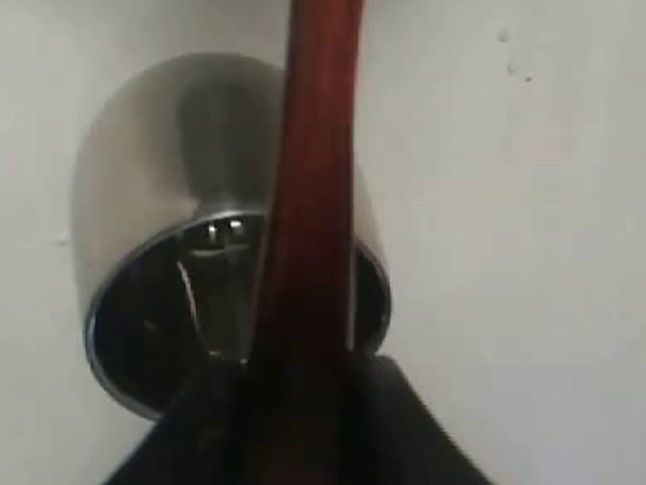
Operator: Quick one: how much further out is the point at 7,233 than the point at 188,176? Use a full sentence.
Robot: Behind the point at 188,176, at a greater camera distance, sits the point at 7,233, by 7.3cm.
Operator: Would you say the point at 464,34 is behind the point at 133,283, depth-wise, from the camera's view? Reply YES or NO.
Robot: YES
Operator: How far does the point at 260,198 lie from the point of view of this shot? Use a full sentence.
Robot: The z-distance from the camera to the point at 260,198 is 16.1cm.
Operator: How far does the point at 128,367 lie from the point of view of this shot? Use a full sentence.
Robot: The photo places the point at 128,367 at a depth of 18.0cm.
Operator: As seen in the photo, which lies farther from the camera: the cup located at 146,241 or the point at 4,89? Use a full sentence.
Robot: Of the two, the cup located at 146,241 and the point at 4,89, the farther is the point at 4,89.
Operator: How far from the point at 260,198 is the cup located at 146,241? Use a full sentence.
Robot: The direct distance between the cup located at 146,241 and the point at 260,198 works out to 2.3cm.
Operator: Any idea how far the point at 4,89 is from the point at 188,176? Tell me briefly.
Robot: Straight-line distance, the point at 4,89 to the point at 188,176: 7.5cm.
